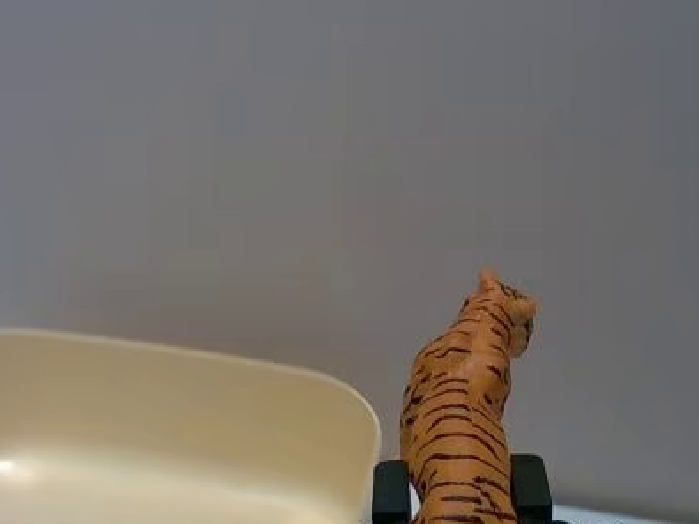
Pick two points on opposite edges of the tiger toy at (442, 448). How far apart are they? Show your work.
Physical span ~ 2.6 cm
Edge pixels: (400, 445), (508, 453)
Span in the image = sqrt((508 - 400)**2 + (453 - 445)**2) = 108 px
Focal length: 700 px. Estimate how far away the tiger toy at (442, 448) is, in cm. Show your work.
Distance from the camera = focal length * physical span / span in the image = 700 * 2.6 / 108 = 16.9 cm
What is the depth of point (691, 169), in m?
0.322
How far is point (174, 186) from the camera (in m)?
0.353
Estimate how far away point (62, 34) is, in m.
0.322
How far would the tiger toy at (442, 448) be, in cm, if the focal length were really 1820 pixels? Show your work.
Distance from the camera = focal length * physical span / span in the image = 1820 * 2.6 / 108 = 43.8 cm
